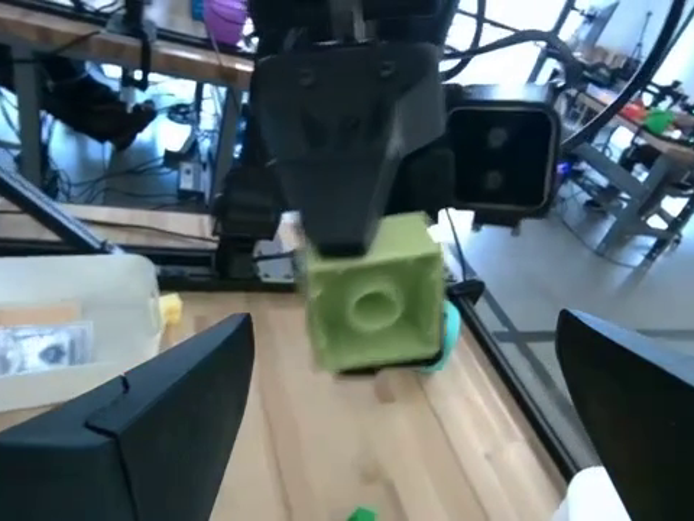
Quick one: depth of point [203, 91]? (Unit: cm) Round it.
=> 236 cm
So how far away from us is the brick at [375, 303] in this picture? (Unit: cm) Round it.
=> 11 cm
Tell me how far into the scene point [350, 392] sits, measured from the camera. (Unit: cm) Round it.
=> 59 cm
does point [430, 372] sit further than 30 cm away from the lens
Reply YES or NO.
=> YES
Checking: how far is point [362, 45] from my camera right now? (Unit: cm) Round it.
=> 14 cm
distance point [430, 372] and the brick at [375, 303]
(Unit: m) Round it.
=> 0.57 m
